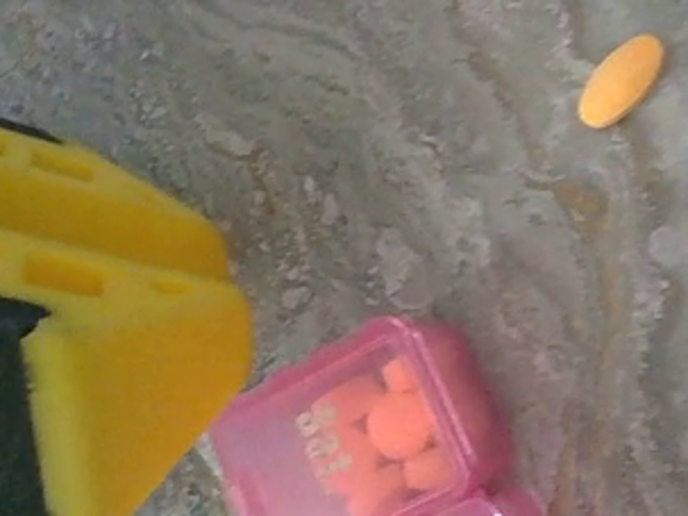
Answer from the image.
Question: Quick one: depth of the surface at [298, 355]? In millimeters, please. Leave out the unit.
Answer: 162

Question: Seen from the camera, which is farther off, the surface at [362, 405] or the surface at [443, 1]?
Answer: surface at [443, 1]

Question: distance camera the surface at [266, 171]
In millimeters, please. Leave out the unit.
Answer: 168

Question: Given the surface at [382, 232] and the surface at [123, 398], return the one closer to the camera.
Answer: surface at [123, 398]

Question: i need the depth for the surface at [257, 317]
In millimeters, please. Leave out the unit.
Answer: 167

